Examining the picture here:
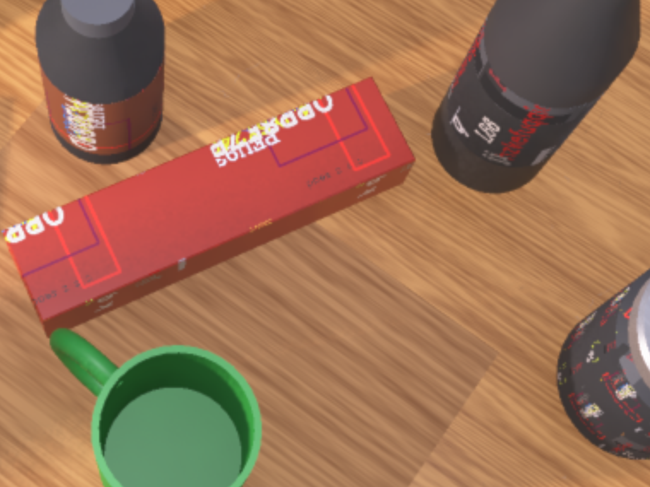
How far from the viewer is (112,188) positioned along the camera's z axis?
2.083 feet

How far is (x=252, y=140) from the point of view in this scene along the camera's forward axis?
2.131 feet

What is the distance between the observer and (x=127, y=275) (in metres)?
0.625

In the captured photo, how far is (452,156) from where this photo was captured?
0.678 metres

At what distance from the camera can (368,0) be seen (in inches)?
28.26

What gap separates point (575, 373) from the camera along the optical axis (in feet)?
2.095
